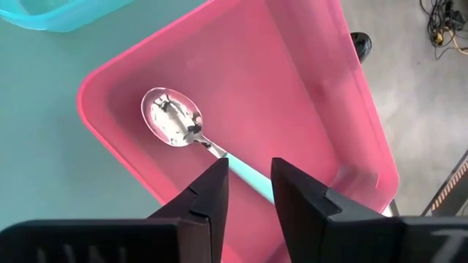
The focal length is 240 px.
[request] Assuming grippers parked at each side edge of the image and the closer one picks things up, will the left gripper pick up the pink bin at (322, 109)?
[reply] No.
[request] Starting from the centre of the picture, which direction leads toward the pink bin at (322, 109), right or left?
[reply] Right.
